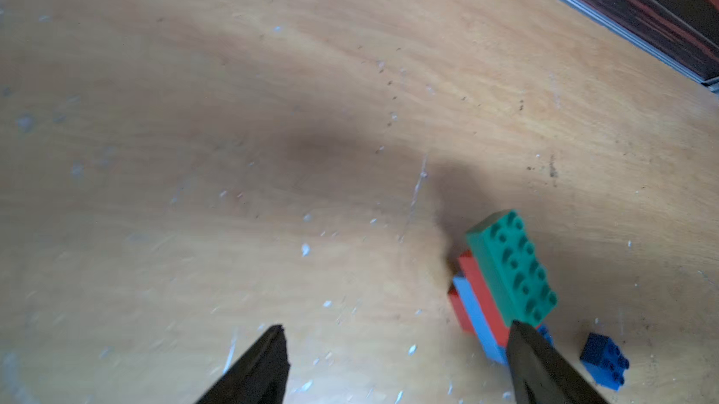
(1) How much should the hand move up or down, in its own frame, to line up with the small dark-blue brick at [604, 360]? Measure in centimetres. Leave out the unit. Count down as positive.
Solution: 18.2
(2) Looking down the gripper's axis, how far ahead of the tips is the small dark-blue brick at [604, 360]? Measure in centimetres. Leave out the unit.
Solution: 10.7
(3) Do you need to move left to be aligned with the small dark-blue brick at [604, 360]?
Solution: No
